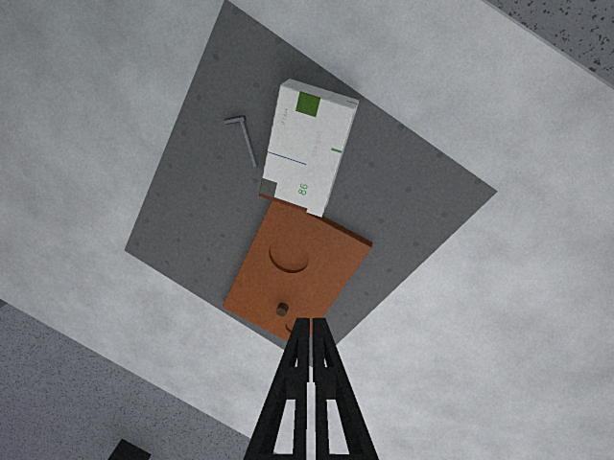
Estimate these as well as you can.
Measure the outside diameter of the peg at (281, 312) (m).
0.012

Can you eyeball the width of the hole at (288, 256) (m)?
0.044

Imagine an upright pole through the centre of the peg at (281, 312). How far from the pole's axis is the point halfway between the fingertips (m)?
0.227

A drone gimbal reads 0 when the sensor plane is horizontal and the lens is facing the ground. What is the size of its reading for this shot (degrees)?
33

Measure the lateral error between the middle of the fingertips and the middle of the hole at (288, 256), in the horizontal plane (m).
0.159

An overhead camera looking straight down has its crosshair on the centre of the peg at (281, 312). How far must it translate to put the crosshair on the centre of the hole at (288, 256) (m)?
0.072

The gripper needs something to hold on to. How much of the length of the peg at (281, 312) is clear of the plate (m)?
0.010

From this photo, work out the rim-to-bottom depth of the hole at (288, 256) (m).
0.006

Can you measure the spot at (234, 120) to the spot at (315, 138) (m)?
0.084

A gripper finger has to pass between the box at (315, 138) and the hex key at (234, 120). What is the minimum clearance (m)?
0.012

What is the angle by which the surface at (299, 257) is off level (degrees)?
0

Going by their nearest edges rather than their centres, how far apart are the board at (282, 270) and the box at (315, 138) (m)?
0.005

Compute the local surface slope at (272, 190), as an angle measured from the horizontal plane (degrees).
0

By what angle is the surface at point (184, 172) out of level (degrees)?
0

